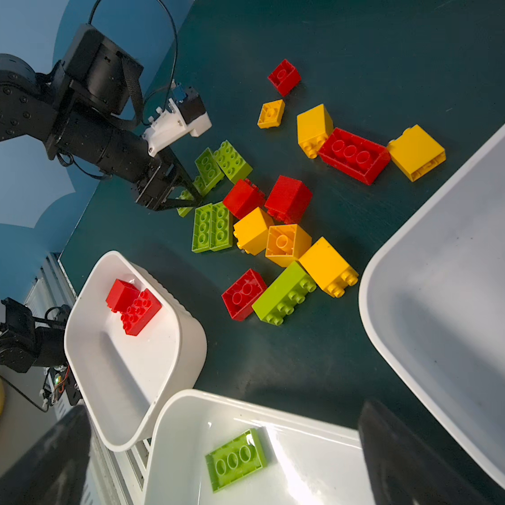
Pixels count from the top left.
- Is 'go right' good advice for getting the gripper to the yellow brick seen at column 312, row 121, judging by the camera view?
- yes
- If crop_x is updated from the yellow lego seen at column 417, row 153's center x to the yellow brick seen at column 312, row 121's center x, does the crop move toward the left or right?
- left
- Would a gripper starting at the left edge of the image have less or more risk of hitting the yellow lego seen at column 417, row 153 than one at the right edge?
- less
